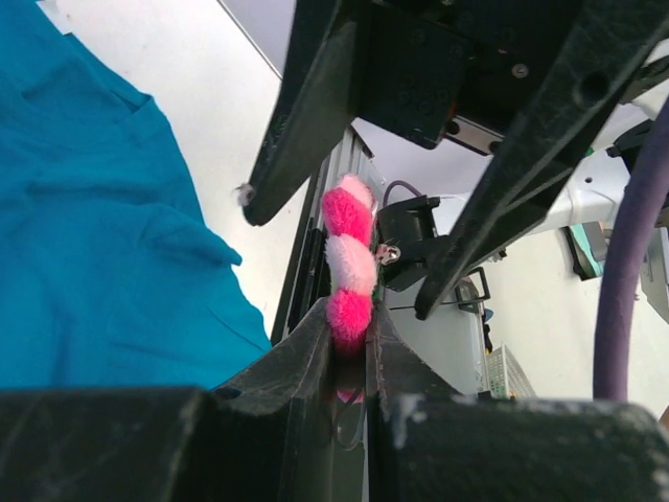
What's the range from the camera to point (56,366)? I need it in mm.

Its depth is about 273 millimeters.

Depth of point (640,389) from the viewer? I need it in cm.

It's about 202.8 centimeters away.

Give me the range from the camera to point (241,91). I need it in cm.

Close to 54.0 centimeters.

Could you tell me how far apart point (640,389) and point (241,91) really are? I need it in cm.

It's about 232.3 centimeters.

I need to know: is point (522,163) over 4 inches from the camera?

yes

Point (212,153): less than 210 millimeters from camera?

no

